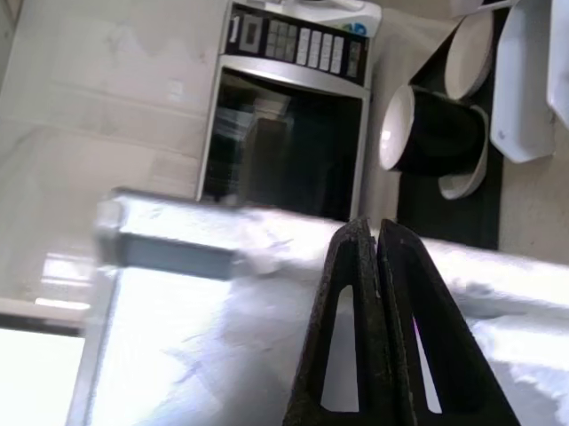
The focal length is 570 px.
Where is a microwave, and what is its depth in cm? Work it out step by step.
Pixel: (290, 100)
Opposite edges: (211, 101), (367, 123)
Apparent size = sqrt((367 - 211)^2 + (123 - 101)^2) = 158 px
Physical size ≈ 27.3 cm
Distance from the camera = focal length * physical size / apparent size = 570 * 27.3 / 158 = 98.5 cm
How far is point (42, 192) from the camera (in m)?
1.300
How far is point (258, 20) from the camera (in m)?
1.006
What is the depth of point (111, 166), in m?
1.354
